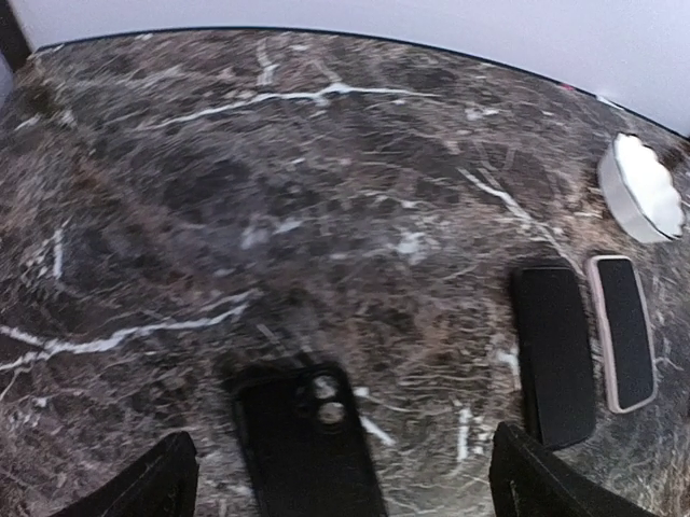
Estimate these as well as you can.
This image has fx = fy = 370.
Operator: Which one's further back, the spot at pixel (278, 295) or the spot at pixel (557, 147)?
Robot: the spot at pixel (557, 147)
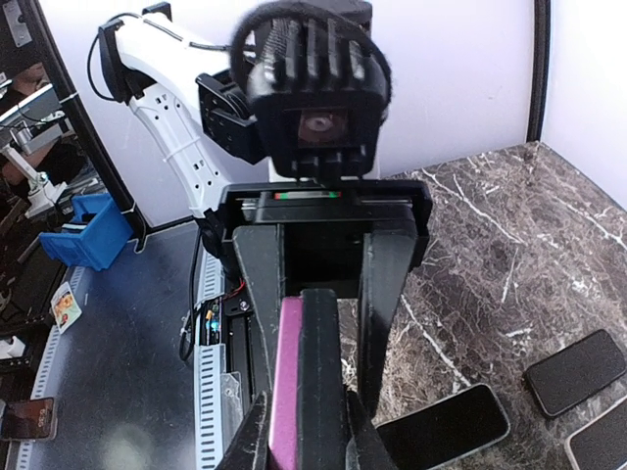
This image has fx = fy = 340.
Operator: Which one's further back, the spot at pixel (80, 66) or the spot at pixel (30, 121)?
Robot: the spot at pixel (30, 121)
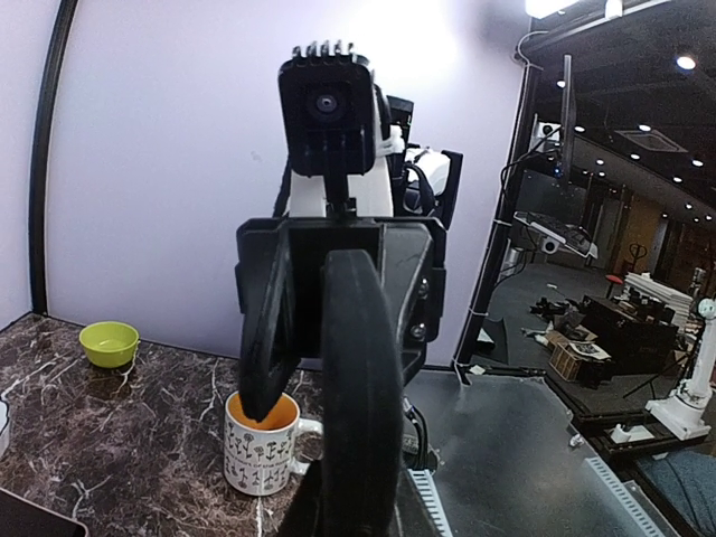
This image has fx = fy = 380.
Operator: Which one's further back, the spot at pixel (578, 363) or the spot at pixel (431, 369)?
Robot: the spot at pixel (578, 363)
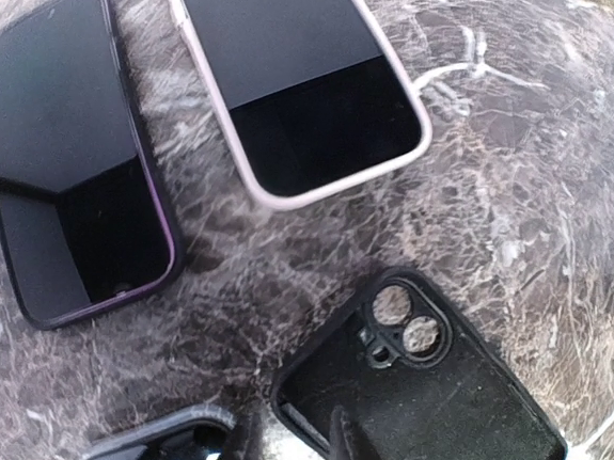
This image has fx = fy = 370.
Operator: Which one's further back, the spot at pixel (581, 139) or the spot at pixel (415, 361)?
Robot: the spot at pixel (581, 139)
